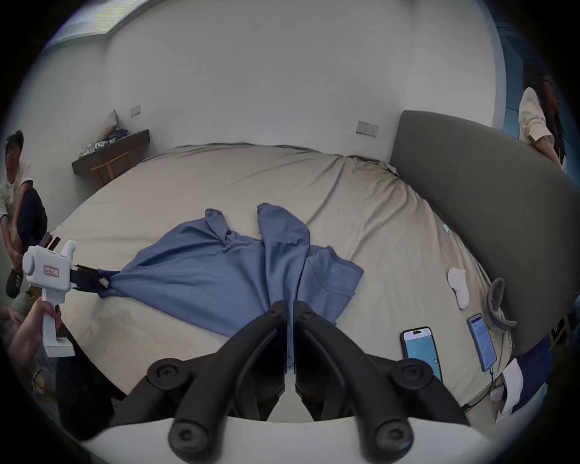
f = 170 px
camera depth of the surface at (317,132):
116.3 centimeters
the surface at (207,120) camera depth:
112.7 centimeters
farther item, the surface at (211,250) vs the surface at (419,119):
the surface at (419,119)
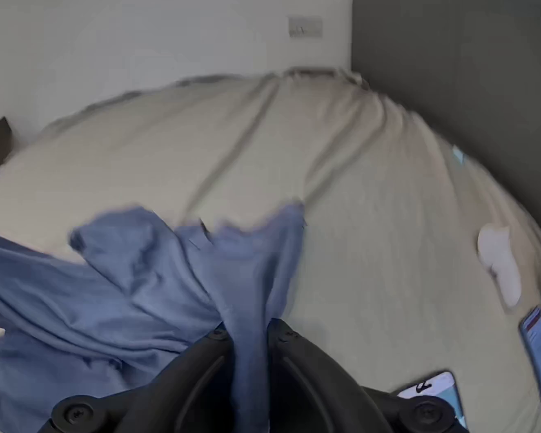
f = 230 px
camera depth of the surface at (410,55):
59.9 centimeters
the surface at (64,154) camera depth:
54.9 centimeters
farther item, the surface at (105,166) vs the surface at (109,273):
the surface at (105,166)
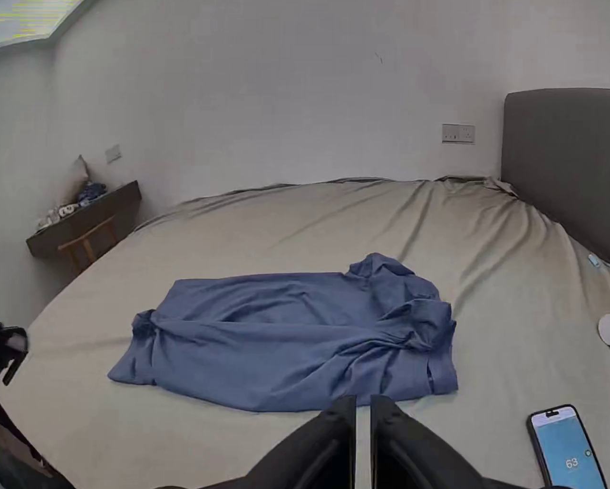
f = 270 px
camera depth of the surface at (177,415):
32.5 centimeters
the surface at (163,243) camera depth:
104.4 centimeters
farther item, the surface at (464,205) vs the surface at (416,120):
the surface at (416,120)
